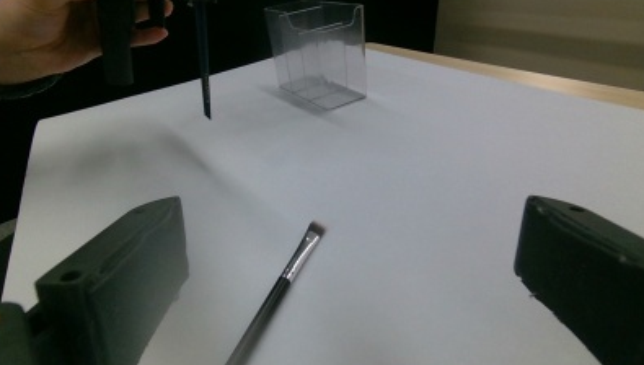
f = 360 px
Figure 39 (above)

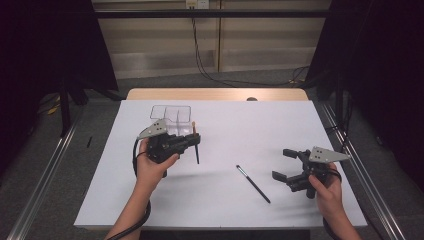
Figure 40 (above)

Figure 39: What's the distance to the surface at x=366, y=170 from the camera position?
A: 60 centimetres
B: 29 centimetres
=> B
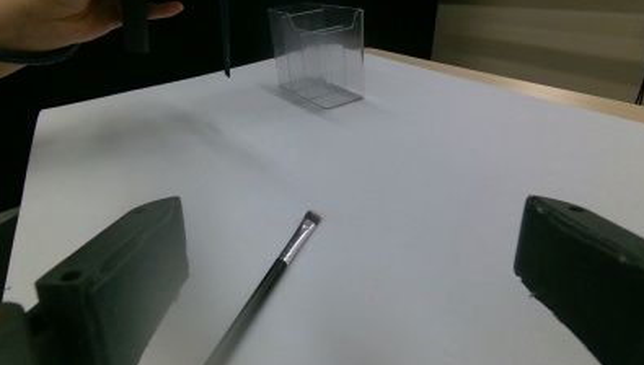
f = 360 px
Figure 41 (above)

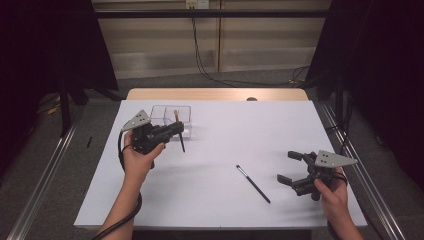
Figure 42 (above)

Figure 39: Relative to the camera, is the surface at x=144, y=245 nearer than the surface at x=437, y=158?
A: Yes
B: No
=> A
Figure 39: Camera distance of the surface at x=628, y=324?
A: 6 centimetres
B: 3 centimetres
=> A
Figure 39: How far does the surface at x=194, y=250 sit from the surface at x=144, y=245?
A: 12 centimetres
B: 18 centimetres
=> B
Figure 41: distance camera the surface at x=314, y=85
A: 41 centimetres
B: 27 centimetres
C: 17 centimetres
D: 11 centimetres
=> A
